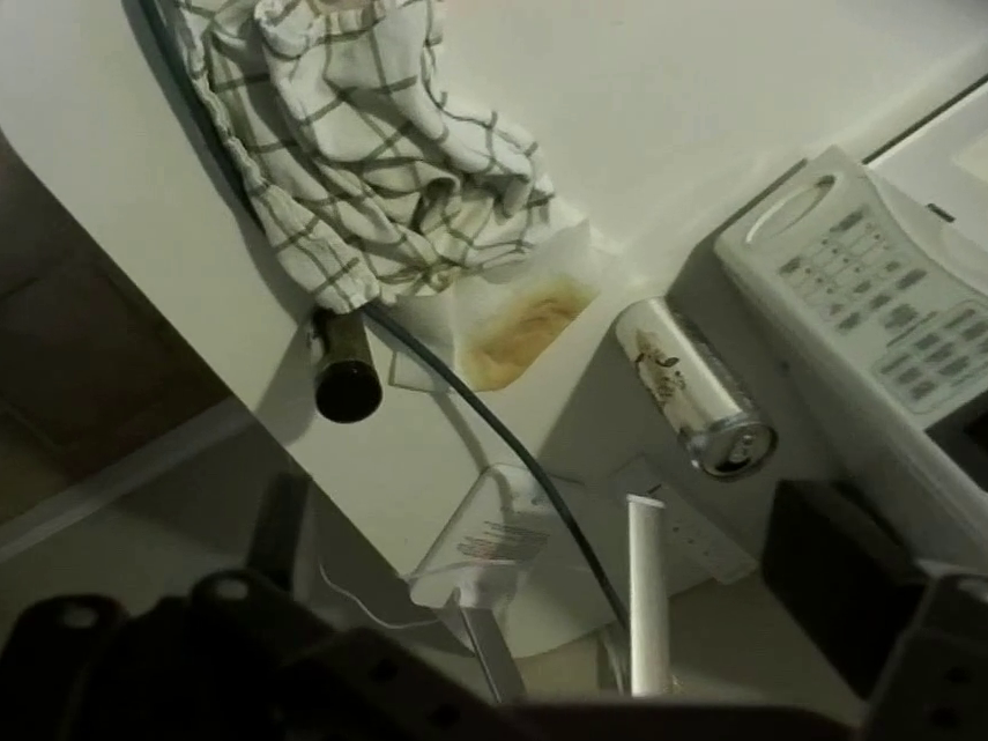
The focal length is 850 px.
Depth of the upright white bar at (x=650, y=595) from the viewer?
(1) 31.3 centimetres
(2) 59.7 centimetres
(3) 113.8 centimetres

(2) 59.7 centimetres

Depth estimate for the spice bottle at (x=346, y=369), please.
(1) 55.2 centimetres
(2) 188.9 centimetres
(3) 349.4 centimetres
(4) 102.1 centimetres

(1) 55.2 centimetres

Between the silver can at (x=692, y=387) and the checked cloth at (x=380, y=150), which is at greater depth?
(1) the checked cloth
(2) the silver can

(2) the silver can

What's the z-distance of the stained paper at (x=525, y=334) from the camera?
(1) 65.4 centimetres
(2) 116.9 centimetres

(1) 65.4 centimetres

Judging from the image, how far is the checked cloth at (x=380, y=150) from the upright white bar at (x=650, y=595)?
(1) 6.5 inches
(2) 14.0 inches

(2) 14.0 inches

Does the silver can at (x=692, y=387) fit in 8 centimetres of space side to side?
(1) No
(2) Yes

(2) Yes

